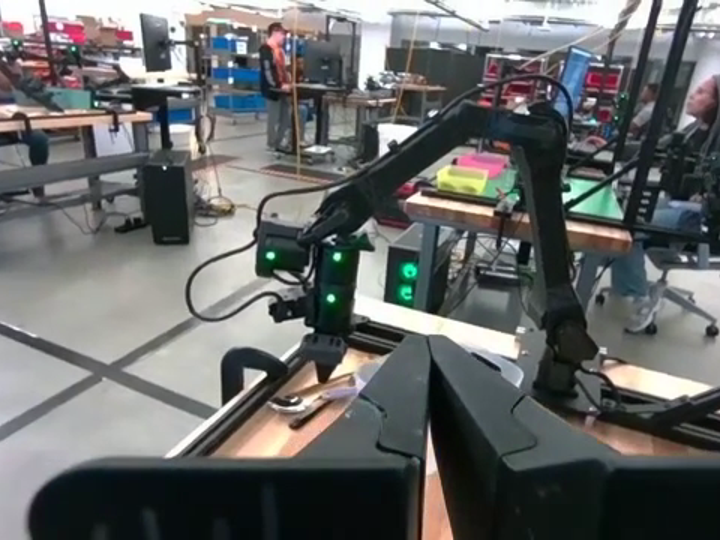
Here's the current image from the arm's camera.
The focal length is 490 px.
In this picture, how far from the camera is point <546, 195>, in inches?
Point <546, 195> sits about 23.5 inches away.
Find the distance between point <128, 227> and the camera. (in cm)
Close to 379.8 centimetres.
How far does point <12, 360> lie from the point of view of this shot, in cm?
That's 218.5 centimetres.
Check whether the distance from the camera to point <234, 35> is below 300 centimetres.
Nope.
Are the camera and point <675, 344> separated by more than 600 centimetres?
Nope.
